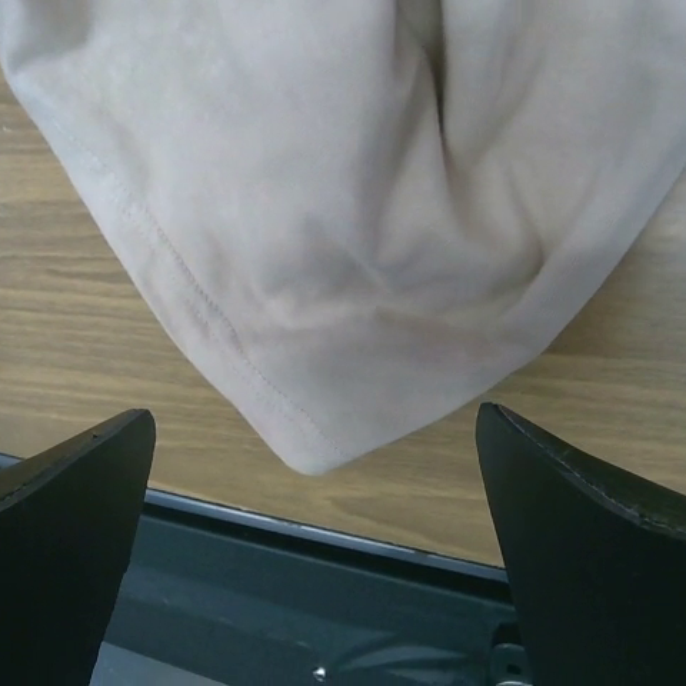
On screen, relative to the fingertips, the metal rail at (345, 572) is lower.
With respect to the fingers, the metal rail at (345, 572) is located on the right.
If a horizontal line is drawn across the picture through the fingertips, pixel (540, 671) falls below it.
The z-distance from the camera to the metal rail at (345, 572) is 24.9 cm.
